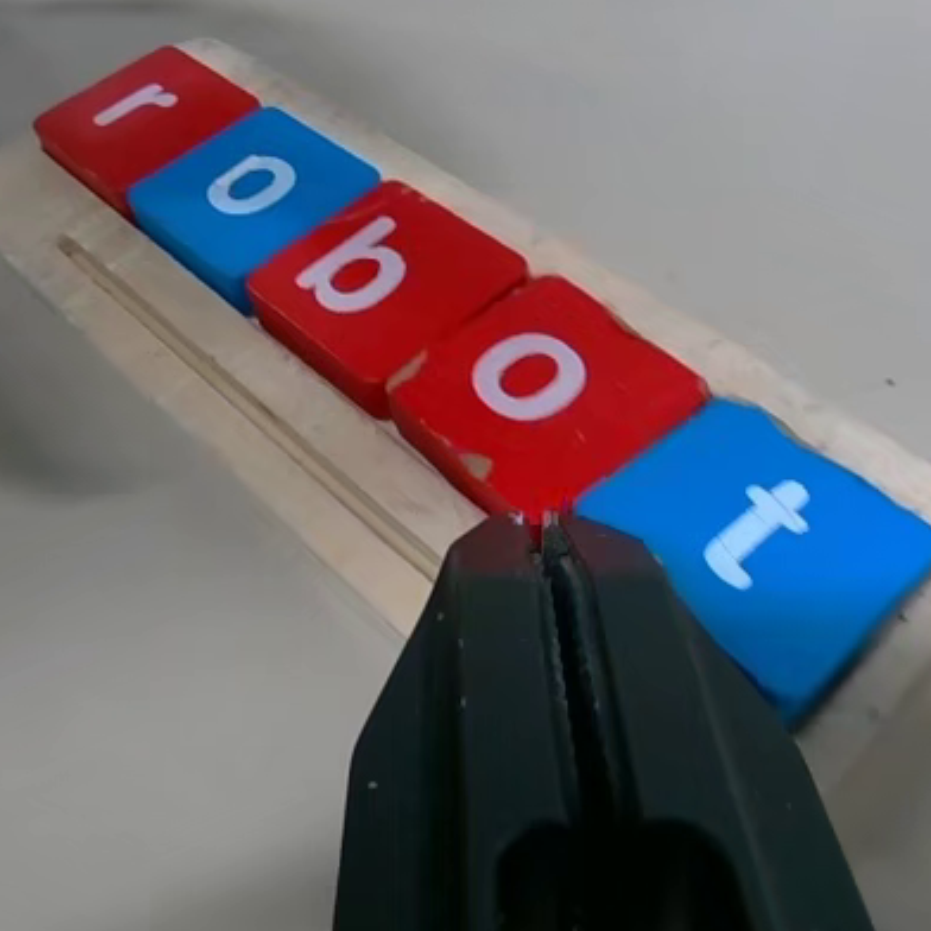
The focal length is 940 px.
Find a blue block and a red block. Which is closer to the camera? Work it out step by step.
Blue block: at (794, 556), depth ≈ 10.6 cm
Red block: at (393, 271), depth ≈ 13.6 cm
Depths: 10.6 < 13.6
Closer to the camera: blue block
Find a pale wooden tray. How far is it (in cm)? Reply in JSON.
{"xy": [336, 471], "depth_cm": 12.8}
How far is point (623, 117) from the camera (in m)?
0.166
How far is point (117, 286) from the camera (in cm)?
15.1
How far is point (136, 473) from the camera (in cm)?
13.2
